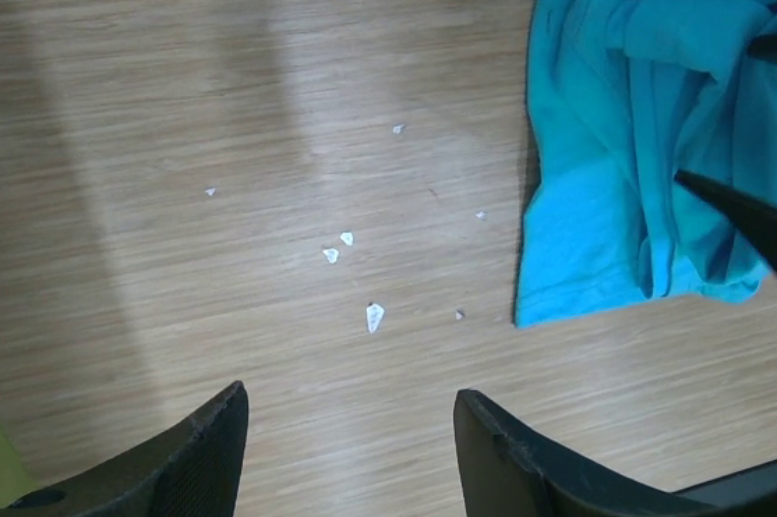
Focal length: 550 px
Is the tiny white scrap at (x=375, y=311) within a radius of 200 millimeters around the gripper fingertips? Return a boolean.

true

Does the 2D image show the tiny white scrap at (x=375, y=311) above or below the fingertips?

above

